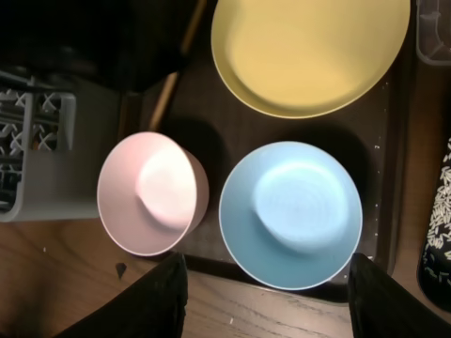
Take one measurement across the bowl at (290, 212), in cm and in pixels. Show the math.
Physical span ~ 12.2 cm
Opposite edges: (290, 142), (290, 289)
Apparent span = 289 - 142 = 147 px
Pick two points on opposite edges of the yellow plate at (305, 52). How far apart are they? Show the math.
Physical span ~ 17.1 cm
Opposite edges: (214, 59), (394, 59)
Apparent span = 394 - 214 = 180 px
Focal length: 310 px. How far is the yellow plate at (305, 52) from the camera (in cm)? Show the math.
Distance from the camera = focal length * physical span / apparent span = 310 * 17.1 / 180 = 29.4 cm
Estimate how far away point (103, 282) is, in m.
0.37
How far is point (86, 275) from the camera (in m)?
0.38
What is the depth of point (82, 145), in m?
0.33
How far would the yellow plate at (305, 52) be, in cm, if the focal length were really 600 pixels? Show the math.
Distance from the camera = focal length * physical span / apparent span = 600 * 17.1 / 180 = 57.0 cm
